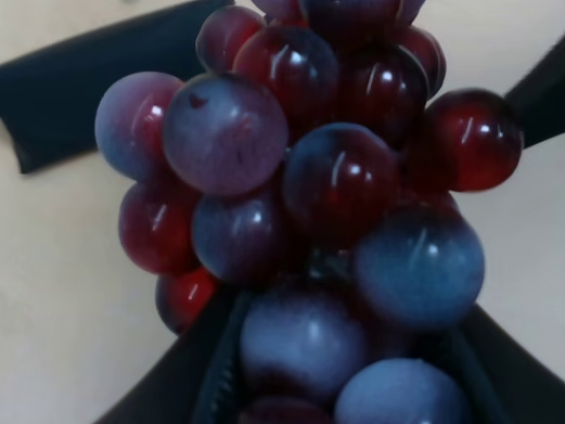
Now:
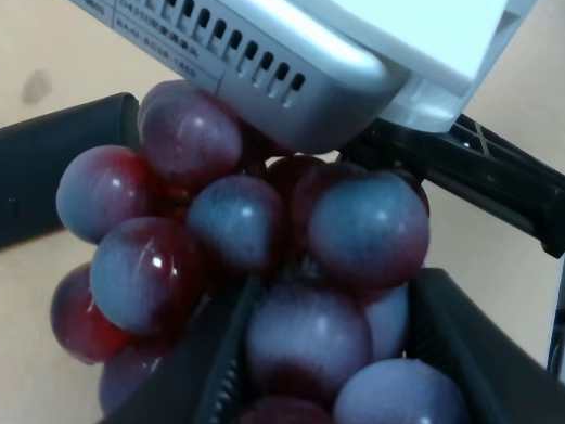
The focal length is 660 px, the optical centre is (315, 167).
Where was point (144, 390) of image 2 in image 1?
on the gripper
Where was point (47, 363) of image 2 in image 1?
hidden
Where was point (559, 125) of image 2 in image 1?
out of view
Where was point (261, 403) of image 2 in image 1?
on the gripper
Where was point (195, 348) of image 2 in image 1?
on the gripper
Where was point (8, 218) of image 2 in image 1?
hidden
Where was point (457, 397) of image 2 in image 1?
on the gripper
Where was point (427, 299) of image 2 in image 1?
on the gripper
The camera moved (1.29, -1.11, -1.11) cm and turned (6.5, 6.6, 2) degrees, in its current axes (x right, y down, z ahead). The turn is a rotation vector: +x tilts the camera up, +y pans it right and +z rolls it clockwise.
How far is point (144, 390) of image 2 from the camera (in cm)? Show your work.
In image 1: it moves with the camera, so can't triangulate
Depth ≈ 8.1 cm
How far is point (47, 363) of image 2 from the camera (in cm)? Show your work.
In image 1: hidden, so can't triangulate
Depth ≈ 41.7 cm
